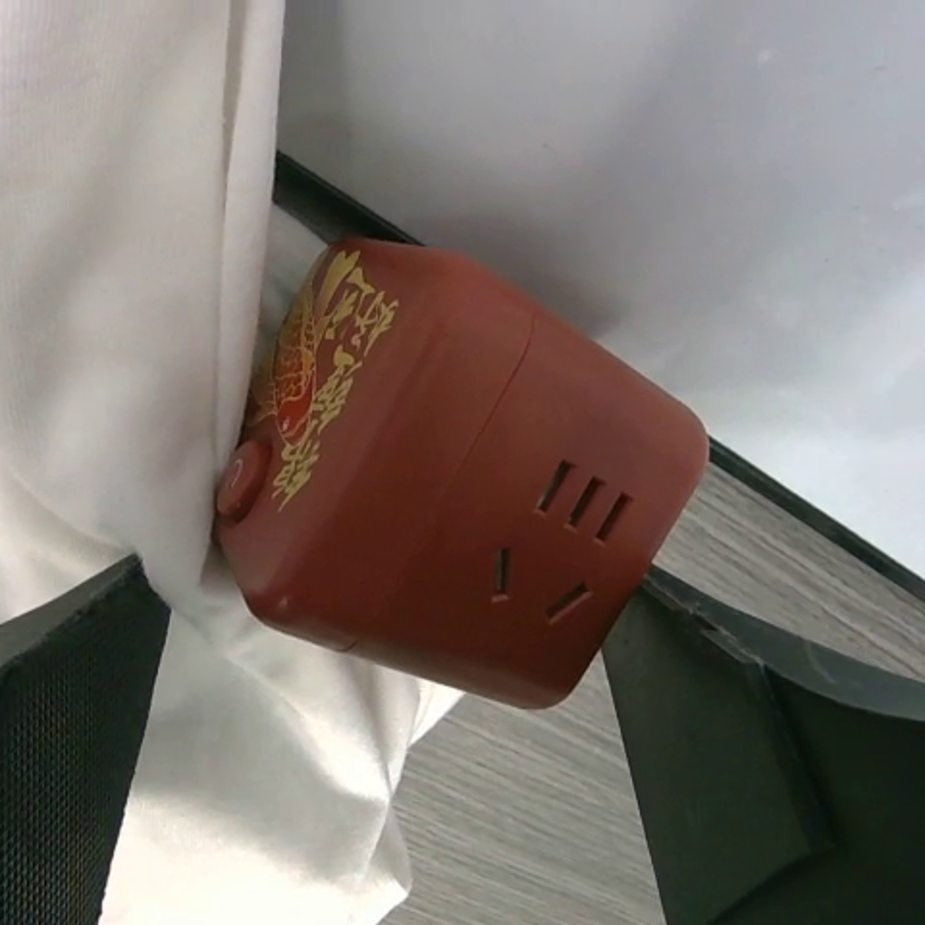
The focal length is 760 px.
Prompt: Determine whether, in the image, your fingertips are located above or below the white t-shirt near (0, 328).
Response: below

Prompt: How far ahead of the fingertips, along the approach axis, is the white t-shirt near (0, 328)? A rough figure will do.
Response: approx. 1 cm

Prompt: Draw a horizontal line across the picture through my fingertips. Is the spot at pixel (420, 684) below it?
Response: yes

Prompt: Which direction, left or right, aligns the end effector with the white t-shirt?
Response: left

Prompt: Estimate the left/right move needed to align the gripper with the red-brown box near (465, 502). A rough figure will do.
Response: 1 cm right

